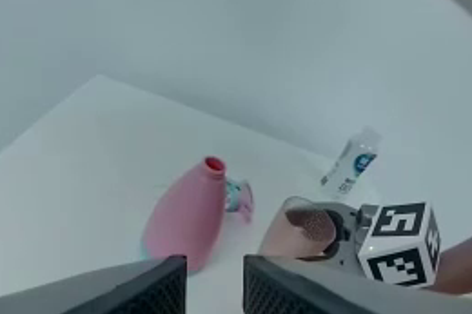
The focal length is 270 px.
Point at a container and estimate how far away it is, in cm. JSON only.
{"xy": [186, 211], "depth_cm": 26.6}
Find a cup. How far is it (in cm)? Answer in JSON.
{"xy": [307, 231], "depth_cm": 32.6}
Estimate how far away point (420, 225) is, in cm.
22.2
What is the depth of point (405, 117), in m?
0.717
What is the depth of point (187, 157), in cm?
51.1
